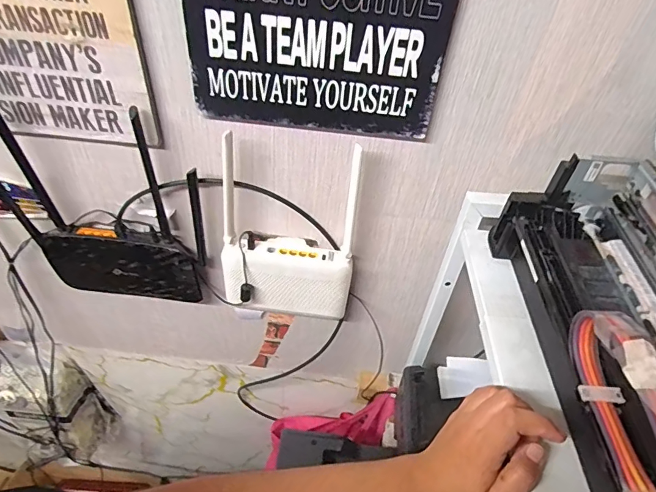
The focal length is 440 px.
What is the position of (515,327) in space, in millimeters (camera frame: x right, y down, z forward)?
(179, 79, 423)

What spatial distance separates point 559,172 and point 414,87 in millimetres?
171

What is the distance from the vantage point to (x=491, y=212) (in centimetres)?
49.4

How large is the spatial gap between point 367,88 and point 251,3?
0.457 ft

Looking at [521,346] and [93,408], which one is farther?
[93,408]

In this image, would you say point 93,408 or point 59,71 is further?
point 93,408

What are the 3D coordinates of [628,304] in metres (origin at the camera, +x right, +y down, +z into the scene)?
(0.268, 0.053, 0.399)

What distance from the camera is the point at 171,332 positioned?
2.744ft

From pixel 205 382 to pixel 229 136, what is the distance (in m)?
0.63

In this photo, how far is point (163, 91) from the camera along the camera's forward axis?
0.50 metres

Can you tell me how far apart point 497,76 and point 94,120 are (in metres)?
0.46

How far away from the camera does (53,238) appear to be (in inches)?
25.14

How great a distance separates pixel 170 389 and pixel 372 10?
0.88 metres

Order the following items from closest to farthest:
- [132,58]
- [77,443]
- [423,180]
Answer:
[132,58]
[423,180]
[77,443]

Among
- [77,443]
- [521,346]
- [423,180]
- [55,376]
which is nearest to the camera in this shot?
[521,346]

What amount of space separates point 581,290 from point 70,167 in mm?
624

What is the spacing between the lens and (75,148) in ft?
1.87

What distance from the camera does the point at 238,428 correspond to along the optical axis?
1.10m

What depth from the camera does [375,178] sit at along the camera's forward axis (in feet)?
1.79

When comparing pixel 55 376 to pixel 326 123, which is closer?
pixel 326 123

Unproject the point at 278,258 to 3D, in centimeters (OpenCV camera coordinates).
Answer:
(-6.9, 1.8, 60.8)

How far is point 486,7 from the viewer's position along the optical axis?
1.364 feet

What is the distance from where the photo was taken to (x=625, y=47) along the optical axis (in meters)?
0.43
